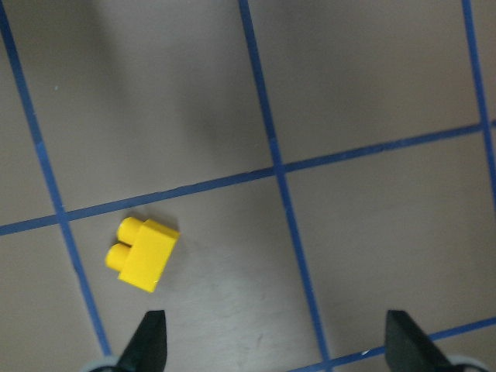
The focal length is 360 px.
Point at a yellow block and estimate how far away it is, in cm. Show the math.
Position in the image: (140, 257)
Edges: (126, 281), (154, 221)
Apparent span = √((154 − 126)² + (281 − 221)²) = 66 px
Actual span ≈ 6.7 cm
Distance = focal length × actual span ÷ apparent span = 360 × 6.7 ÷ 66 = 36.5 cm
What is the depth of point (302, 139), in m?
0.38
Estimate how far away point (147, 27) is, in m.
0.35
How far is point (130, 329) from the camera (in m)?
0.41
